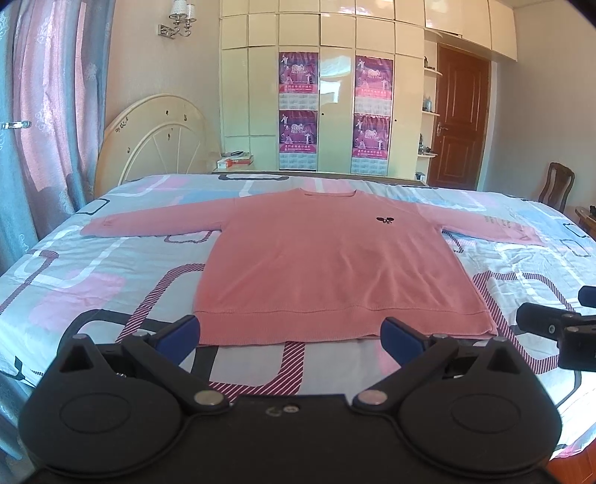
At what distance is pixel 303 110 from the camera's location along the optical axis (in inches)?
100.28

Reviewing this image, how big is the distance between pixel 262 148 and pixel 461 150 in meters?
2.54

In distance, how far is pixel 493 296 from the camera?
0.40 meters

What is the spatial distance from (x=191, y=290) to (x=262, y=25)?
9.416 feet

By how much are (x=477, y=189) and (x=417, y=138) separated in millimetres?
1405

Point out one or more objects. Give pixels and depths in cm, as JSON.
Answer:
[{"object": "small dark emblem", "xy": [384, 220], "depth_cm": 66.2}, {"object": "bed", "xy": [75, 282], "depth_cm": 41.2}, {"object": "wardrobe", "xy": [335, 93], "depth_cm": 243.3}, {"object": "pink sweater", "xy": [335, 268], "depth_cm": 47.6}]

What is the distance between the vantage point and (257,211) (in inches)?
26.92

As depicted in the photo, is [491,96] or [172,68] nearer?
[172,68]

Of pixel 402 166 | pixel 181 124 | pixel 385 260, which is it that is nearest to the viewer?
pixel 385 260

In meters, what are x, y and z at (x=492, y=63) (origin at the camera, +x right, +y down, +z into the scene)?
(2.579, -2.456, 2.201)

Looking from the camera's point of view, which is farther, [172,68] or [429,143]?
[429,143]

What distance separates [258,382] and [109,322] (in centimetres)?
24.7

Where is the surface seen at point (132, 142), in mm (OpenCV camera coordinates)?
(-838, -587, 1186)

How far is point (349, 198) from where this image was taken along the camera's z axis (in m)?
0.78

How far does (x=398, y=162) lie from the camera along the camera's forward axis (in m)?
2.75

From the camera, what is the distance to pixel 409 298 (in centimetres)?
41.0

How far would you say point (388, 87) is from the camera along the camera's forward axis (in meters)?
2.34

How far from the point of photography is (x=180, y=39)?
1.41 meters
